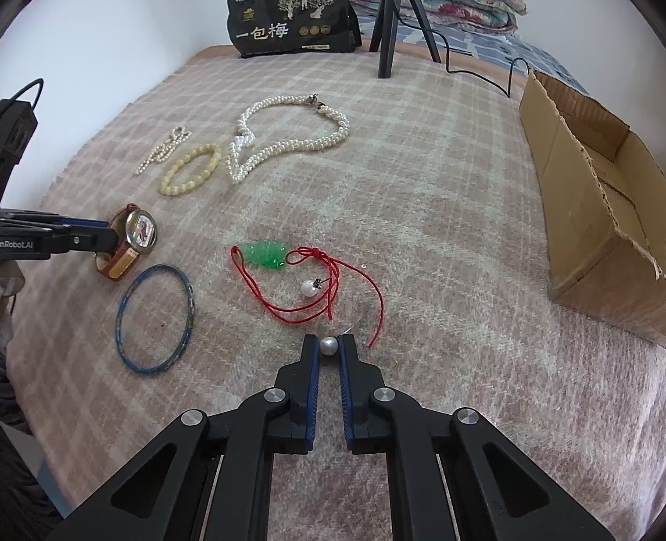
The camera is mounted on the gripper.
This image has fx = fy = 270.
| sensor-to-green pendant at (266, 254) distance (millimetres) | 144 |
| the pearl earring at (328, 346) camera depth (millimetres) | 115 |
| point (370, 332) z distance from camera (millimetres) | 120 |
| which farther point (491, 275) or point (313, 161) | point (313, 161) |
| range to point (279, 141) (millimetres) | 200 |
| spatial distance point (355, 254) to the green pendant at (266, 254) (millimetres) | 48 |
